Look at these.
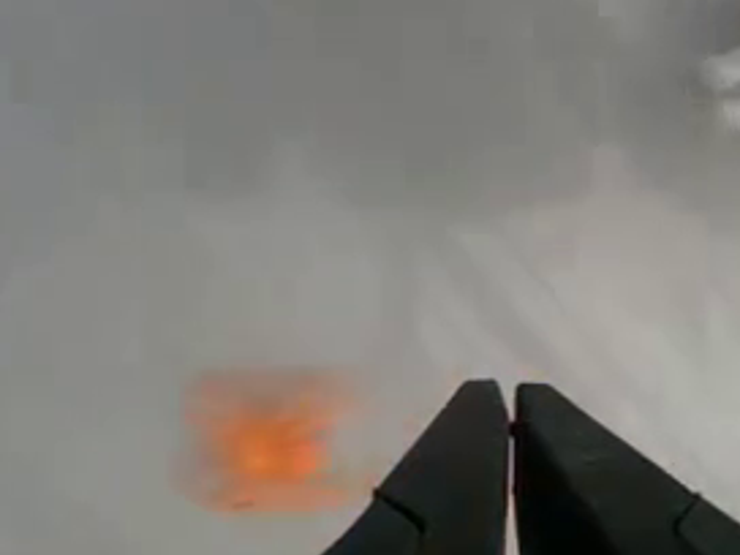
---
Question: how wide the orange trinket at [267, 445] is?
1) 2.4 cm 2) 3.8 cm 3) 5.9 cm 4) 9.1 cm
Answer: 1)

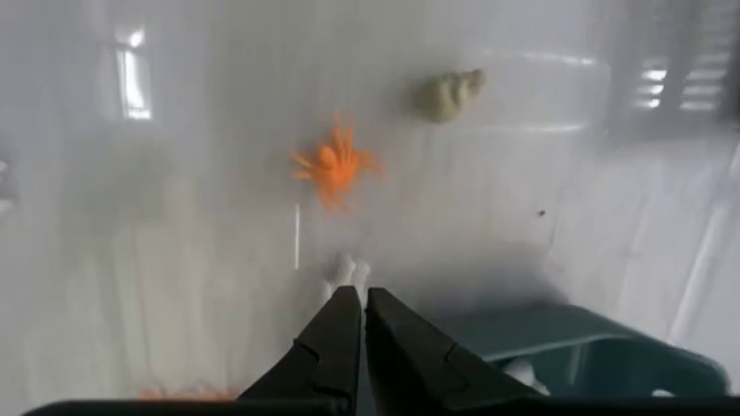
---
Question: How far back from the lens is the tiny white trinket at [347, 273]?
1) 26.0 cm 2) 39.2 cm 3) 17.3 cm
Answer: 3)

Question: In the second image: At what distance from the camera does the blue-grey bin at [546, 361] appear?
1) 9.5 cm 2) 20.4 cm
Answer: 2)

